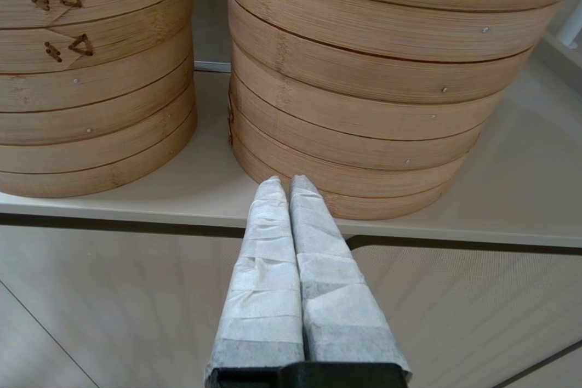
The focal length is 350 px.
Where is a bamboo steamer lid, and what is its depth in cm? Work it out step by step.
Location: (369, 26)
Endpoints: (280, 28), (541, 34)
Size in pixels = √((541 - 280)² + (34 - 28)²) = 261 px
Actual size ≈ 15.9 cm
Distance from the camera = focal length · actual size / size in pixels = 350 · 15.9 / 261 = 21.3 cm
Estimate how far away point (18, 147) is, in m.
0.29
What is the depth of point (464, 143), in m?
0.27
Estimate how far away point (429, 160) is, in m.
0.26
